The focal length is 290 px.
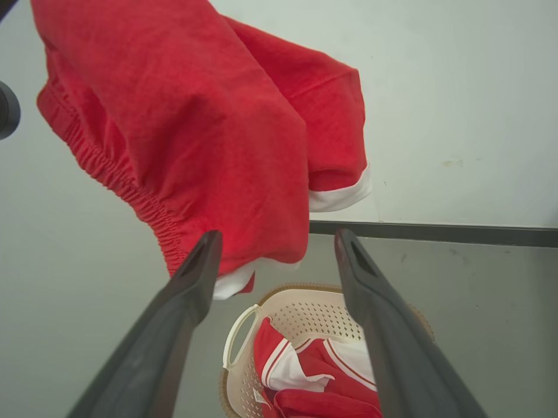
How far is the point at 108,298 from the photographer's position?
2.199 feet

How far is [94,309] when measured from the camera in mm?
651

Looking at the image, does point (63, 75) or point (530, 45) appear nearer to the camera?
point (63, 75)

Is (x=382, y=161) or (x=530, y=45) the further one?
(x=382, y=161)

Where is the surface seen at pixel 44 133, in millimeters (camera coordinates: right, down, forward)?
(-458, -147, 576)

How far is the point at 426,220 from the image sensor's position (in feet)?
2.126

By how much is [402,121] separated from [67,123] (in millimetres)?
522

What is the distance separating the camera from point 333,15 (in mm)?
473

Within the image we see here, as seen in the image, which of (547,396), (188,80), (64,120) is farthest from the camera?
(547,396)

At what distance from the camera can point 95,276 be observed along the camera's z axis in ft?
2.136

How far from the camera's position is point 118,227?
2.269 feet

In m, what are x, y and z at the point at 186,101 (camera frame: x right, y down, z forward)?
(-0.036, -0.042, 0.118)

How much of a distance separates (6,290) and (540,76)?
96.2cm

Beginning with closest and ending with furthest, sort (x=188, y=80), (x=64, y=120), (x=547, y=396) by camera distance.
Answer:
(x=188, y=80), (x=64, y=120), (x=547, y=396)

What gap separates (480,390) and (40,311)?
33.39 inches

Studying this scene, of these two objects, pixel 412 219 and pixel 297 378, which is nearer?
pixel 297 378

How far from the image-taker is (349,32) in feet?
1.565

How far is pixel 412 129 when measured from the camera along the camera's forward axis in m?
0.529

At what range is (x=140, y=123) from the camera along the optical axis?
0.123 meters

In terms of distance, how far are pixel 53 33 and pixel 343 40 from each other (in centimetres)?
47.1

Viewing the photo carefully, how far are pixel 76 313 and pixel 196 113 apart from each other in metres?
0.704

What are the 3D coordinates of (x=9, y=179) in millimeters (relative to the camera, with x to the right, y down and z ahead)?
(-504, -56, 542)

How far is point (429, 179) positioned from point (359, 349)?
0.369 m
